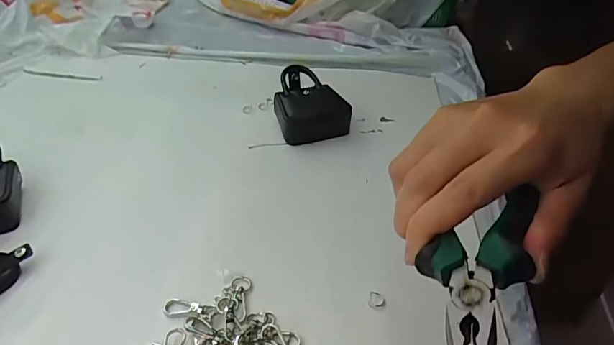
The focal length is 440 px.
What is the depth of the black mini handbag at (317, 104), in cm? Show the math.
Edges: (297, 64), (297, 145)
Real size: about 9.3 cm
Size in the image = 145 - 64 = 81 px
Depth = focal length * real size / size in the image = 440 * 9.3 / 81 = 50.5 cm
